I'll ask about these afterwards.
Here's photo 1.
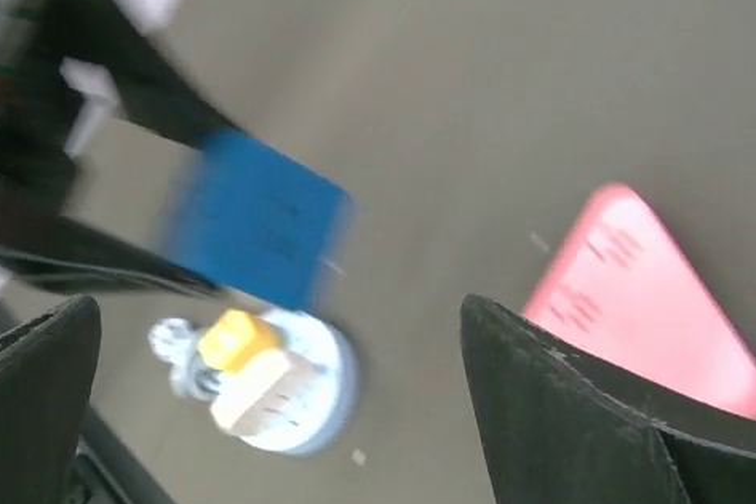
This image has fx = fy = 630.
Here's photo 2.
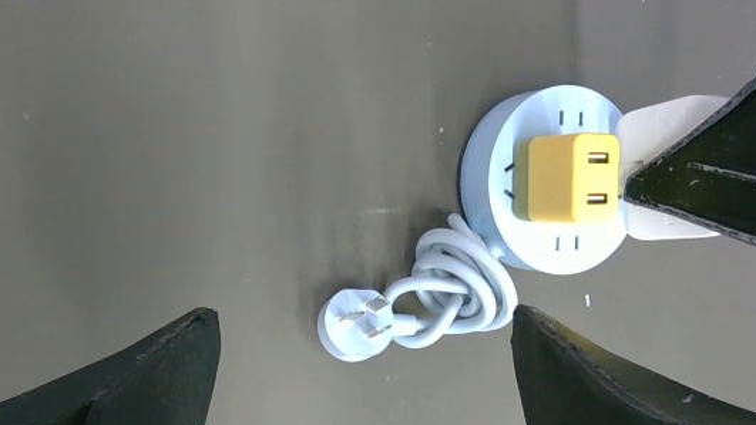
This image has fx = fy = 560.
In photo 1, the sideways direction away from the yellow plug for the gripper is right.
